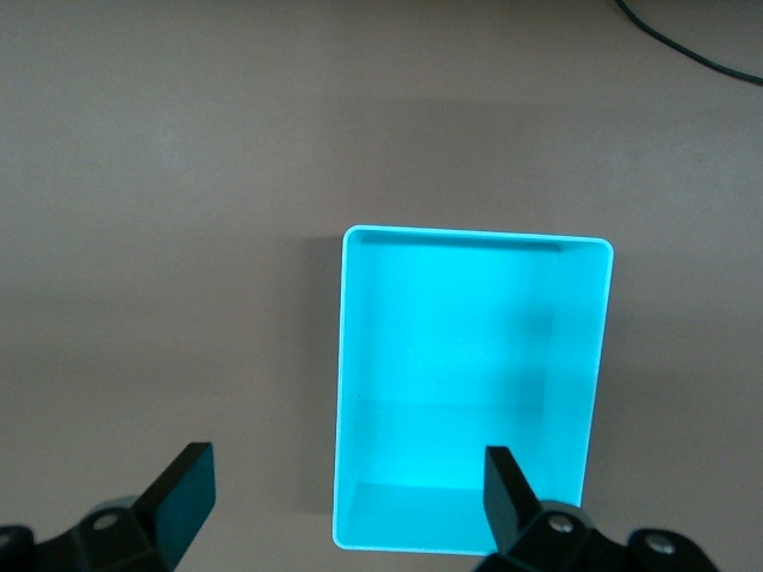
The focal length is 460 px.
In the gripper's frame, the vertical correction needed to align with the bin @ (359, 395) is 106 millimetres down.
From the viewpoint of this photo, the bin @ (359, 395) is 531 millimetres away.
